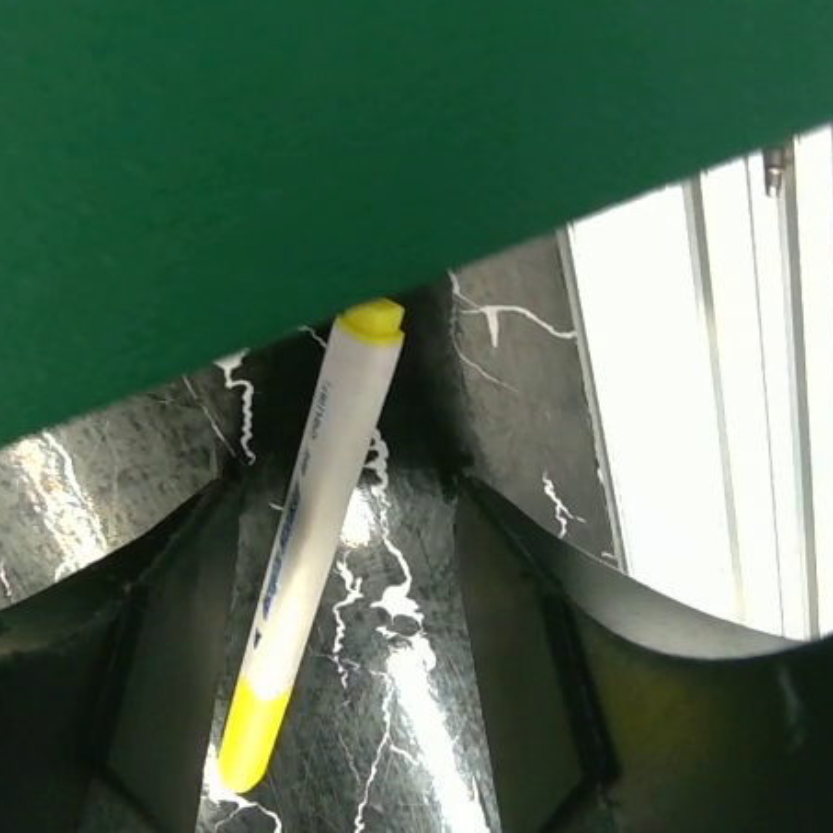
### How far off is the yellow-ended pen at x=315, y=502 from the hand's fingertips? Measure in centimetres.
~1 centimetre

